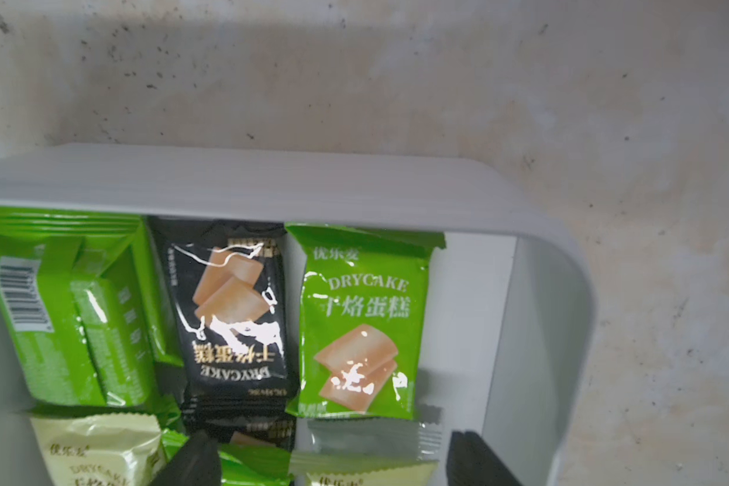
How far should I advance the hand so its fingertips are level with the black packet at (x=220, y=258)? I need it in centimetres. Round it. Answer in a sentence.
Measured along the approach axis, the fingertips are short of the black packet at (x=220, y=258) by 5 centimetres.
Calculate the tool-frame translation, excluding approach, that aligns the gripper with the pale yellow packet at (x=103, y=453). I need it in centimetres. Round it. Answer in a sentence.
Aligning the claw with the pale yellow packet at (x=103, y=453) in gripper coordinates takes 9 centimetres to the left and 6 centimetres down.
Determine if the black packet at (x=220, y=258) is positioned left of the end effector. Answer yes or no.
Yes.
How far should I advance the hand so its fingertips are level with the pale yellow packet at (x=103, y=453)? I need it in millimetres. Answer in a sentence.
The axial distance from the jaws to the pale yellow packet at (x=103, y=453) is 31 millimetres.
